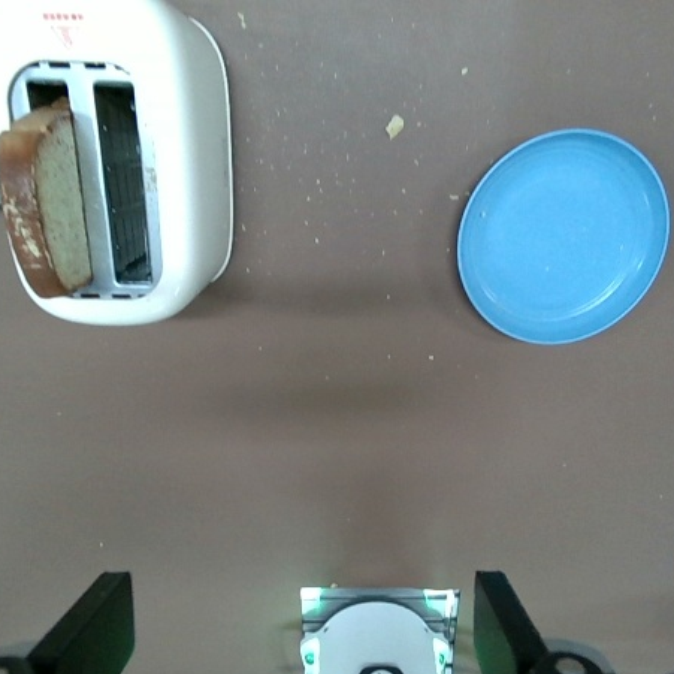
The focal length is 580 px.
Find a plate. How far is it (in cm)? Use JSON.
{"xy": [565, 224], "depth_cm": 54.9}
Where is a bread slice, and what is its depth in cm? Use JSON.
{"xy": [36, 165], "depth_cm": 31.4}
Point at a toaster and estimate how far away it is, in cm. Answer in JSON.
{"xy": [136, 67], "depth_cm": 35.5}
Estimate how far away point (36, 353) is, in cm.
59.1
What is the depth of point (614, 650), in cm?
75.2
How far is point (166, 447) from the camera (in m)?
0.633
